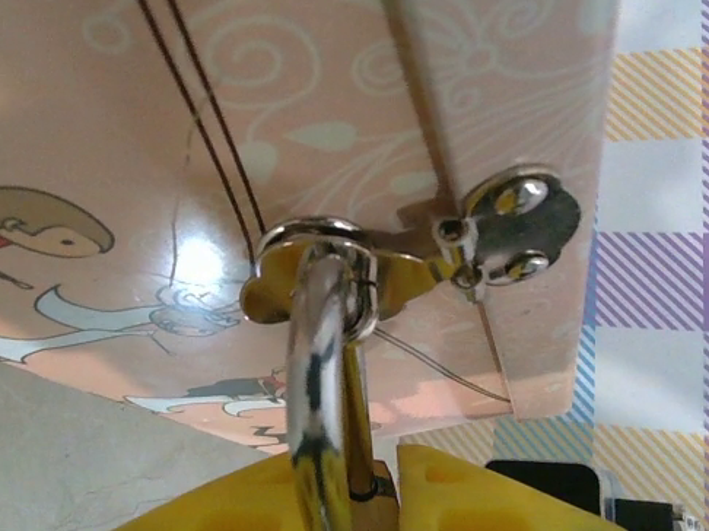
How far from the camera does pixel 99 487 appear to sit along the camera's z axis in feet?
0.565

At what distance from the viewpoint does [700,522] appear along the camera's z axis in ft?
1.565

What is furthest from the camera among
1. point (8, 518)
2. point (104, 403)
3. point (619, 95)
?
point (619, 95)

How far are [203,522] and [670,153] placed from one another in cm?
56.8

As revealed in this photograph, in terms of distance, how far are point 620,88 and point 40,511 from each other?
0.573m

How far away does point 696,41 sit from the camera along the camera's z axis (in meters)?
0.531

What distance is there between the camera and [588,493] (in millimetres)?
181

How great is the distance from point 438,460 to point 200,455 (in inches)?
6.39

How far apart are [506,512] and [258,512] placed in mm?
30

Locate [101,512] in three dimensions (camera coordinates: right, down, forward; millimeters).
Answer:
(-77, 75, 173)

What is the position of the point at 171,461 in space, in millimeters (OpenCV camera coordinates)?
(-66, 70, 205)

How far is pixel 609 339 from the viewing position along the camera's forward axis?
521mm

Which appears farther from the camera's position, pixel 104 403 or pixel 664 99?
pixel 664 99

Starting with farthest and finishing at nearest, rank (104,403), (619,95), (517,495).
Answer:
(619,95)
(104,403)
(517,495)

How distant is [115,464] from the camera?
7.04 inches

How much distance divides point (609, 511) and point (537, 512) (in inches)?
5.28

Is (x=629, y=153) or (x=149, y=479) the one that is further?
(x=629, y=153)

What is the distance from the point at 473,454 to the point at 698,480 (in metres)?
0.189

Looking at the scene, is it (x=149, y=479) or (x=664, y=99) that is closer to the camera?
(x=149, y=479)

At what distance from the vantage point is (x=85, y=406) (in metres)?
0.166

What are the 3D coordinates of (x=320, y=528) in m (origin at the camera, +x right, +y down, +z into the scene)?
(-0.003, 0.026, 0.057)

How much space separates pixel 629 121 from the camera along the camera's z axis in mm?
541

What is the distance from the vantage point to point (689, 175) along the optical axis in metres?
0.518
